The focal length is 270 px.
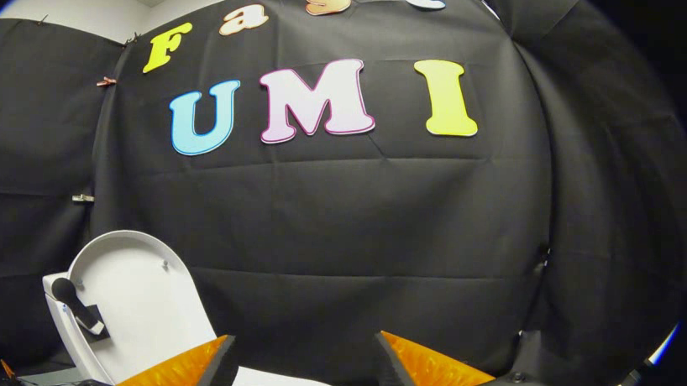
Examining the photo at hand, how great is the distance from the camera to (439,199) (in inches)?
28.83

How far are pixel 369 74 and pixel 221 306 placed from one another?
102.1cm

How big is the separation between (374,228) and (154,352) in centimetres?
65.9

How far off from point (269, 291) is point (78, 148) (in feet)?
4.026

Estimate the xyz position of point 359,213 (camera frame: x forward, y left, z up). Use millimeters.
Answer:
(760, -46, -64)

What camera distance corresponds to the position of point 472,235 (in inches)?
27.53

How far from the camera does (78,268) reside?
0.298 m

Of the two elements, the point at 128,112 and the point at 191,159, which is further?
the point at 128,112

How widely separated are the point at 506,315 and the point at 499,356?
0.163 metres

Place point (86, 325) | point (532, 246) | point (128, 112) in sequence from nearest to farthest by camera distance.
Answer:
1. point (86, 325)
2. point (532, 246)
3. point (128, 112)

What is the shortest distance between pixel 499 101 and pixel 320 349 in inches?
42.02

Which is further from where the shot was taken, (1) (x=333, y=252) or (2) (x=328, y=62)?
(2) (x=328, y=62)

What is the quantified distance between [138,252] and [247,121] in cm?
61.7

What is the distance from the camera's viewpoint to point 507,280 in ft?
2.157

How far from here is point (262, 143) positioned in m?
0.856

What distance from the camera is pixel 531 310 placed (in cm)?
62.7

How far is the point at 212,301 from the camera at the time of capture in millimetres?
786

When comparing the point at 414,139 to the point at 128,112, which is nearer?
the point at 414,139

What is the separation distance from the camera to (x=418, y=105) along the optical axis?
79.4 cm

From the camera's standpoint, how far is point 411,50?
2.745 ft

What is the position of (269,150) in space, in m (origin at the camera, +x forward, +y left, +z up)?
(0.846, 0.231, 0.159)

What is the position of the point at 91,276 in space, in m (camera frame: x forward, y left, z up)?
(0.322, 0.458, -0.160)

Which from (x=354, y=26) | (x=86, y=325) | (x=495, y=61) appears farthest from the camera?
(x=354, y=26)
